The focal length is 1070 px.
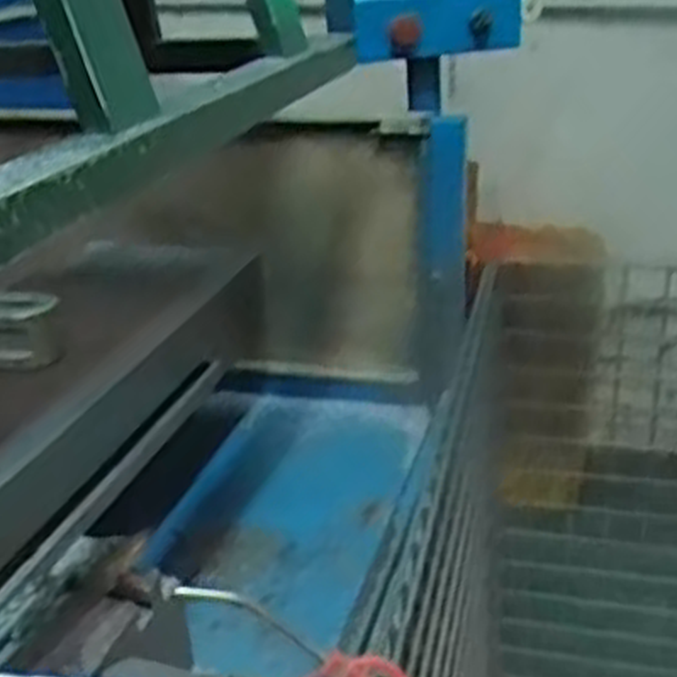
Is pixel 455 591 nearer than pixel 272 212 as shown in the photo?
No

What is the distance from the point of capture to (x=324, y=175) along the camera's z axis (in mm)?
1290

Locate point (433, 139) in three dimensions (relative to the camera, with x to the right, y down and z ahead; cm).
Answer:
(10.6, -22.2, 119.8)

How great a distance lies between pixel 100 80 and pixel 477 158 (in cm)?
176.9

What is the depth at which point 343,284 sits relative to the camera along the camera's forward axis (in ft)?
4.484

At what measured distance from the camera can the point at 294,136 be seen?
126.9 centimetres

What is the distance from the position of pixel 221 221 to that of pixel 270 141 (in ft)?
0.426

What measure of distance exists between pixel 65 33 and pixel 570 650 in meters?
1.317

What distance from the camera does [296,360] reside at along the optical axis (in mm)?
1415

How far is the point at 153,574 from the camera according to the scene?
895 millimetres

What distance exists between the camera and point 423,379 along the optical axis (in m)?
1.412

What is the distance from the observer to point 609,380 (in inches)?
57.87

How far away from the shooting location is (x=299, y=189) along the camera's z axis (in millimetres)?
1305

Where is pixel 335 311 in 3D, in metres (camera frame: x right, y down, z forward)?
(-0.005, -0.035, 1.385)

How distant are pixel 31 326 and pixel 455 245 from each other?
90.2 centimetres

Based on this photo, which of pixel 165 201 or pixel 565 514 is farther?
pixel 565 514

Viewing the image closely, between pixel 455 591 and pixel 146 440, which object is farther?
pixel 455 591

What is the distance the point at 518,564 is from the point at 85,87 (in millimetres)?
1124

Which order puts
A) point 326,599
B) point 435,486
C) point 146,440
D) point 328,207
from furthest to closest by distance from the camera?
1. point 435,486
2. point 328,207
3. point 146,440
4. point 326,599

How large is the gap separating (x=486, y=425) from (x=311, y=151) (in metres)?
0.477

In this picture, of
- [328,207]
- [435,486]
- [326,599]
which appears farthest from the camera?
[435,486]

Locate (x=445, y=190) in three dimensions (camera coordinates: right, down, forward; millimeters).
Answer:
(123, -170, 1240)

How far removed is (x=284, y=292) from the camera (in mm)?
1377
